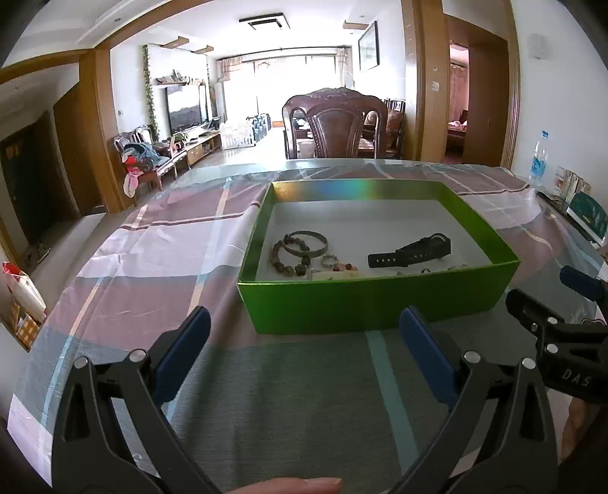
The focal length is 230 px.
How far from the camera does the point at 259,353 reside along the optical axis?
0.634ft

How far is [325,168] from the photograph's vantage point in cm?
59.6

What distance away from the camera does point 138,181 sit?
2293mm

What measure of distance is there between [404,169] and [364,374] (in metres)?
0.568

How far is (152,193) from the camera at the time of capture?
2733mm

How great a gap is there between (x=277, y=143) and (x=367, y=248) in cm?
454.6

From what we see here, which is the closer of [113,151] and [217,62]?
[113,151]

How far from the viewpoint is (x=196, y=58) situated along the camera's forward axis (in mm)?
3454

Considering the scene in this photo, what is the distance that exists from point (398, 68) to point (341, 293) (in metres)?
3.045

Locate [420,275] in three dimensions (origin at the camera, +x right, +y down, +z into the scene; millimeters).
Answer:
(89, 26, 162)

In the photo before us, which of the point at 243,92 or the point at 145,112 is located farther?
the point at 243,92

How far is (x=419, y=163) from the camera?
0.649 m

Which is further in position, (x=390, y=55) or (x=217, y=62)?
(x=217, y=62)

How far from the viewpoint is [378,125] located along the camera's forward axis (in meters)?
0.874

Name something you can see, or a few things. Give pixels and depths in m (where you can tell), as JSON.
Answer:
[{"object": "black watch", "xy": [412, 251], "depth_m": 0.270}, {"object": "brown bead bracelet", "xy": [287, 262]}, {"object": "silver bangle", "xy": [308, 243]}, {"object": "green box", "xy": [364, 304], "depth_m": 0.180}, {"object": "dark wooden chair", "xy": [336, 125], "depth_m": 0.893}, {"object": "water bottle", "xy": [539, 159]}]

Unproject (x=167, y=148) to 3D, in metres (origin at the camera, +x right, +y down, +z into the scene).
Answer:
(-1.904, -1.288, 2.661)

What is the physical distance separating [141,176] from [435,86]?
10.952ft

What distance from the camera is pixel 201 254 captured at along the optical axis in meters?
0.323
